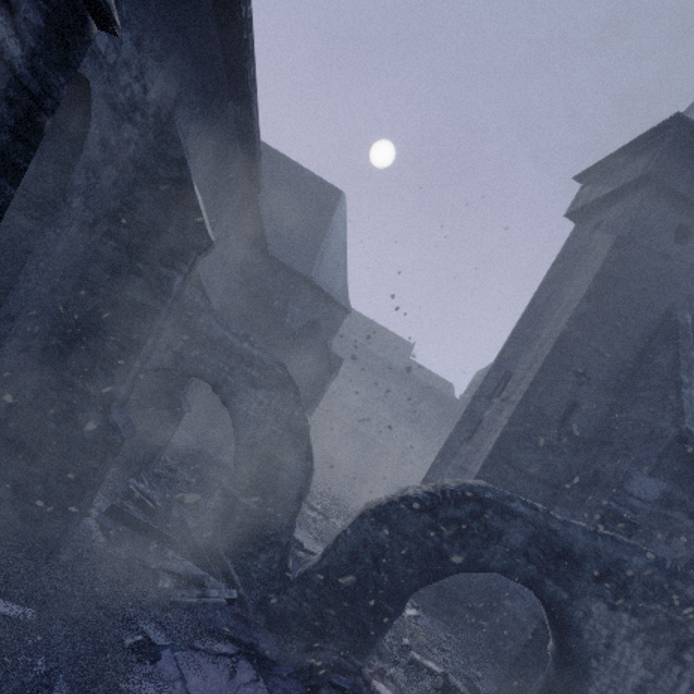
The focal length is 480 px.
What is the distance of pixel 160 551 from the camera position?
24.0 ft

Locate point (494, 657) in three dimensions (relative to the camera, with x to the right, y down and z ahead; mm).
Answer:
(3863, 8244, 12484)

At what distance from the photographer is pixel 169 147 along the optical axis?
5944 millimetres

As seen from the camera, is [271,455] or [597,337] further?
[597,337]

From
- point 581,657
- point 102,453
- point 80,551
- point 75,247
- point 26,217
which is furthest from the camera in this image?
point 581,657

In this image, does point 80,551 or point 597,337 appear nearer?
point 80,551

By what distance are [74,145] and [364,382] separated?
33178 mm

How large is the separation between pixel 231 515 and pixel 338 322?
44.4ft

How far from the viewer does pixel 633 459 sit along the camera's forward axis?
12.6 metres

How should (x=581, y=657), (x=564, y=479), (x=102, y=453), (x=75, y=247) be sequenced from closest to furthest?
(x=75, y=247) → (x=102, y=453) → (x=581, y=657) → (x=564, y=479)

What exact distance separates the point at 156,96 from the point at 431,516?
6.84 metres

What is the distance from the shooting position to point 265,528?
8376 mm

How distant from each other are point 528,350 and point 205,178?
1125 centimetres

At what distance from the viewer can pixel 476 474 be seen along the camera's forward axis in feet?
45.3

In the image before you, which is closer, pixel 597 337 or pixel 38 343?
pixel 38 343

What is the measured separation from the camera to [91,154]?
4.83 meters

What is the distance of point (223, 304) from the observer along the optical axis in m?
16.5

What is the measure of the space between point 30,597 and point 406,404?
33798 mm

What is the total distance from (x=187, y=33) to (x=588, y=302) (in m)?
12.7

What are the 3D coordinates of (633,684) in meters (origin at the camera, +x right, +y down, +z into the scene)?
(4.40, 5.25, 7.51)

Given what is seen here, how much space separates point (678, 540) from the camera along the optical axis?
11947 mm

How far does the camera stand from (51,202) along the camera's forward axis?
465 cm

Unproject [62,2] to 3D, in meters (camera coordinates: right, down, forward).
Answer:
(-1.24, -1.48, 2.08)
